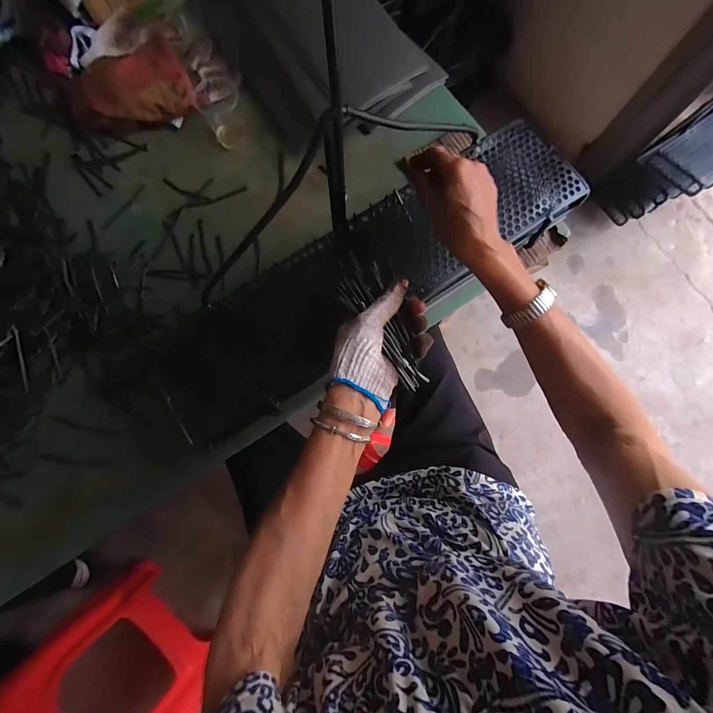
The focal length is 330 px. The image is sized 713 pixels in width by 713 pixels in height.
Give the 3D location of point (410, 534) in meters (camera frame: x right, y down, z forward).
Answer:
(0.062, 0.203, 0.381)

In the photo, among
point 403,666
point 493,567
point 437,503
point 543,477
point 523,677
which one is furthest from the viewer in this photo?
point 543,477

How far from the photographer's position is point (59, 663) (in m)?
0.637

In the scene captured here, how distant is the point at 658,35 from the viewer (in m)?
0.997

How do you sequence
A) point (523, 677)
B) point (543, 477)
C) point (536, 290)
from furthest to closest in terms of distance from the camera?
1. point (543, 477)
2. point (536, 290)
3. point (523, 677)

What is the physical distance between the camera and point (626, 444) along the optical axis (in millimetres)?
297

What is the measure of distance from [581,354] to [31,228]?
0.761 m

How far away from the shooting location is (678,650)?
18.5 centimetres

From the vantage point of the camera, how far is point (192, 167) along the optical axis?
21.49 inches

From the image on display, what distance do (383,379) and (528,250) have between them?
1.198 feet

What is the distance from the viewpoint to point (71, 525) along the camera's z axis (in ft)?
1.496

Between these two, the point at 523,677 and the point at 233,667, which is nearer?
the point at 523,677

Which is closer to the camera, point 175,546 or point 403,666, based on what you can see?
point 403,666

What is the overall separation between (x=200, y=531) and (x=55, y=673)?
1.607 feet

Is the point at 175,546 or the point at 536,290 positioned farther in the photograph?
the point at 175,546

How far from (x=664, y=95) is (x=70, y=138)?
1.351 m

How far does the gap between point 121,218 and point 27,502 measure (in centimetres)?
43.0

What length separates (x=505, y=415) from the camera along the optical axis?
108.4 centimetres

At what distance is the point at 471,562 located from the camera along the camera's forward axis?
0.311 meters

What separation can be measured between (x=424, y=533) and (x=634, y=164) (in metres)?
1.265

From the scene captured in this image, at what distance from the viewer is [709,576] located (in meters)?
0.194

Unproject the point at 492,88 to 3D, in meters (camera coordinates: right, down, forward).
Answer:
(0.558, -1.098, 1.367)

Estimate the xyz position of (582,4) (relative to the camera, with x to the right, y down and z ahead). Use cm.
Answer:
(73.1, -113.8, 108.0)
